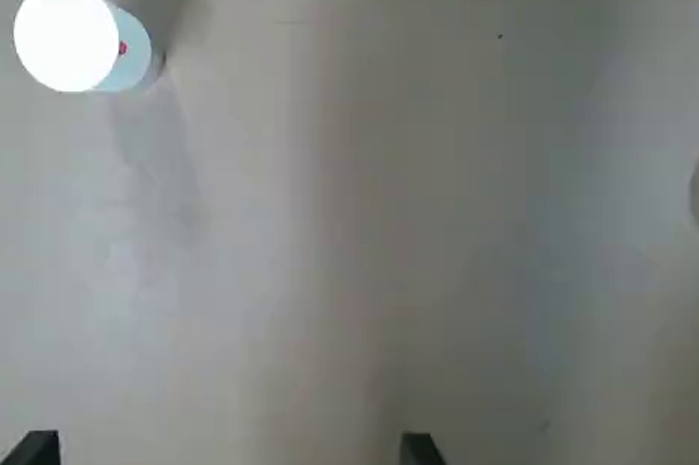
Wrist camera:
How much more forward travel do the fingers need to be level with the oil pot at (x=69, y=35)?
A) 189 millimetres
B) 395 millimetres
A) 189 millimetres
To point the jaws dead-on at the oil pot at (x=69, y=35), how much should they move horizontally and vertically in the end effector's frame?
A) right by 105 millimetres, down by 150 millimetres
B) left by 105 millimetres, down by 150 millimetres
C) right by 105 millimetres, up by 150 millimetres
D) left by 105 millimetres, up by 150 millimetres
D) left by 105 millimetres, up by 150 millimetres
